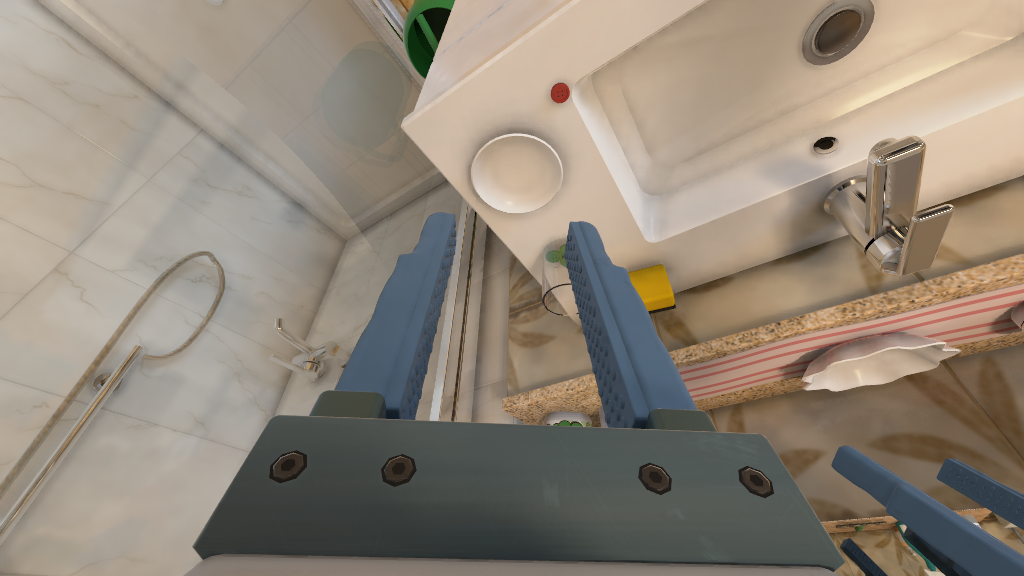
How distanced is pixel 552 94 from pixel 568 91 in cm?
1.6

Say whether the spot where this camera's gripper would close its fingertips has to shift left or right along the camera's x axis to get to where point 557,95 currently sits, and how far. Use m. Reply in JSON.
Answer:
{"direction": "right", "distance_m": 0.045}

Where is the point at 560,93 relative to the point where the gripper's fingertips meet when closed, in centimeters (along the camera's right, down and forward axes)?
(4.8, -17.0, 22.1)

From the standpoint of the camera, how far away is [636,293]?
0.119m

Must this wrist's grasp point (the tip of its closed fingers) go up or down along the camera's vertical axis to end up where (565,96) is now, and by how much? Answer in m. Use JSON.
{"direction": "up", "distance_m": 0.168}

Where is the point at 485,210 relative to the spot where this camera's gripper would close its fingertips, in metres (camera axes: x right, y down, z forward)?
(-0.034, -0.077, 0.335)

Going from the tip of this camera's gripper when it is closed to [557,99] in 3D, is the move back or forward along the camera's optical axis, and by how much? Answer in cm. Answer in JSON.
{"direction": "forward", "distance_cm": 22.5}

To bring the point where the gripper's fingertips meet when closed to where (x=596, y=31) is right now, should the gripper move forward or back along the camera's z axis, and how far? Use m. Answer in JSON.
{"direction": "forward", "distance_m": 0.183}

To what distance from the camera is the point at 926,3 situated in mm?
405

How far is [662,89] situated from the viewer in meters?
0.471

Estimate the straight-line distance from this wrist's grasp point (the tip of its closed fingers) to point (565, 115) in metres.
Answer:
0.293

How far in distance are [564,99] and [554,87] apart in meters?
0.016

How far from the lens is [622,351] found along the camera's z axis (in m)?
0.096

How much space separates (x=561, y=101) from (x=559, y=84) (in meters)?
0.017

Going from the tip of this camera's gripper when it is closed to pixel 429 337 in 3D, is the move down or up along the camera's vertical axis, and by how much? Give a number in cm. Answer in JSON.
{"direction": "down", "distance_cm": 3.6}

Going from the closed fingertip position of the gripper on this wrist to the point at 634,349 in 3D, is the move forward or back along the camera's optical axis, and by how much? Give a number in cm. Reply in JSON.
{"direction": "back", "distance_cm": 7.1}

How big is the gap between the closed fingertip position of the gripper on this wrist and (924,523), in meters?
0.263

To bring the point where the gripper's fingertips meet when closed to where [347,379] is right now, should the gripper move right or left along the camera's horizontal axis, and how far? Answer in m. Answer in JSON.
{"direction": "left", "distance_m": 0.034}

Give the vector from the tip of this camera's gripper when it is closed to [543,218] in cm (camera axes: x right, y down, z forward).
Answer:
(4.1, -6.8, 34.4)

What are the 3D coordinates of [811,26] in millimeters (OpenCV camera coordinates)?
(321, -281, 420)
